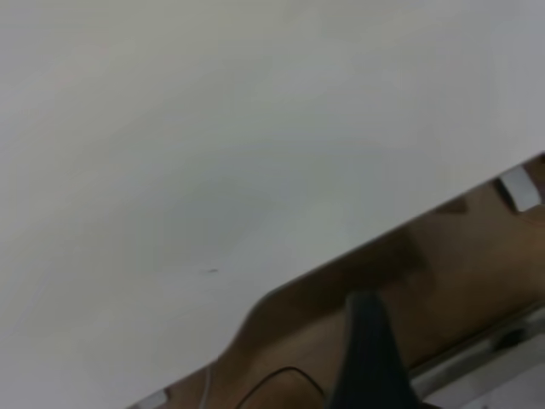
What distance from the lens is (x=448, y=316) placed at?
0.355 m

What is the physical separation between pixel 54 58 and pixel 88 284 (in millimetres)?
187

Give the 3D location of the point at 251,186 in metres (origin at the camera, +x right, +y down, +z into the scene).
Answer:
(-0.020, -0.018, 0.388)

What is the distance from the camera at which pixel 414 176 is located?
393mm

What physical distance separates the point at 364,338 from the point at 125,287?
0.288m

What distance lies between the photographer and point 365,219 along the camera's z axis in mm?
382

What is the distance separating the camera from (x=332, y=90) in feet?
1.360

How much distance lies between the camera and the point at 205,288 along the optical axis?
1.191 feet

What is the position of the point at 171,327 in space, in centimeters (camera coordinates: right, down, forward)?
(-7.2, 7.9, 35.4)

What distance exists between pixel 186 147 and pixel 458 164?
206mm

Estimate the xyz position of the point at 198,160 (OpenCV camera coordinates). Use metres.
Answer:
(-0.060, -0.037, 0.394)

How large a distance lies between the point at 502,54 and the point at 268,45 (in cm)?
18.9

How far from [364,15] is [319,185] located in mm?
155

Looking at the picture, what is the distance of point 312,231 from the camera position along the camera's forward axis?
14.86 inches

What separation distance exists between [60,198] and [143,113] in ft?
0.289

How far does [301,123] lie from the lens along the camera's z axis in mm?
405

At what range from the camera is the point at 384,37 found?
0.430m

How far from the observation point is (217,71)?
1.371ft
